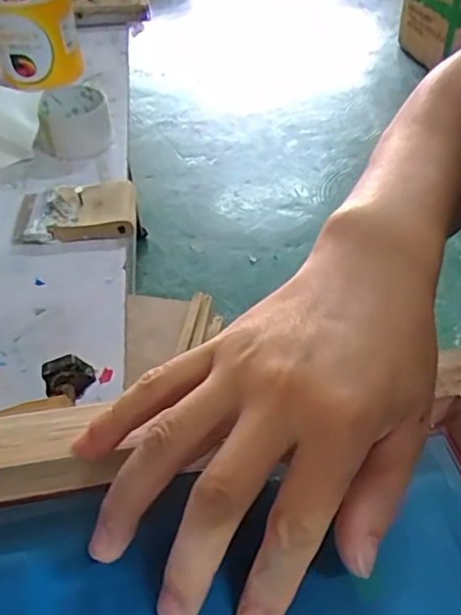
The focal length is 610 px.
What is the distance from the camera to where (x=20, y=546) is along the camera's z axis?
264 millimetres

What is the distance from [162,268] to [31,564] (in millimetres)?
1385

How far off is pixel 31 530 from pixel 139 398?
0.255 feet

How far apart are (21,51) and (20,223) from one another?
11.40 inches

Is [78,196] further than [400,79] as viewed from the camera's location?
No

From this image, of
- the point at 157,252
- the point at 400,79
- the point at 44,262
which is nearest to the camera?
the point at 44,262

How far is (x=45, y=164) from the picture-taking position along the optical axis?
0.693 metres

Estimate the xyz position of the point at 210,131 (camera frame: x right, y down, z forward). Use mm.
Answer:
(-70, -624, 2196)

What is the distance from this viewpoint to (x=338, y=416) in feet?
0.745

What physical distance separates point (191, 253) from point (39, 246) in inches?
42.50

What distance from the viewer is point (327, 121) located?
2168 millimetres

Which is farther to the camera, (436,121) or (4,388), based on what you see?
(4,388)

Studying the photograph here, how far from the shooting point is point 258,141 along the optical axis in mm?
2061

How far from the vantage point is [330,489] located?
22.8cm

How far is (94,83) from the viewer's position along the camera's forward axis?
2.706 ft

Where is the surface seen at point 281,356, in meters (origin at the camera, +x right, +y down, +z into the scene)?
(0.021, 0.020, 0.246)

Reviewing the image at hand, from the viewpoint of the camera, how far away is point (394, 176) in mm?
328

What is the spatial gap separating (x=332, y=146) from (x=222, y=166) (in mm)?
388

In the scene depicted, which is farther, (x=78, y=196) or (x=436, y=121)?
(x=78, y=196)

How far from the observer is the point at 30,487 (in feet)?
0.912

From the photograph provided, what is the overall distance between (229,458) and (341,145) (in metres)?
1.956

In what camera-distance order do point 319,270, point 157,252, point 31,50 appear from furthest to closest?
point 157,252 > point 31,50 > point 319,270

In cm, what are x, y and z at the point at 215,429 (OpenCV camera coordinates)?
(-0.6, 5.0, 24.9)
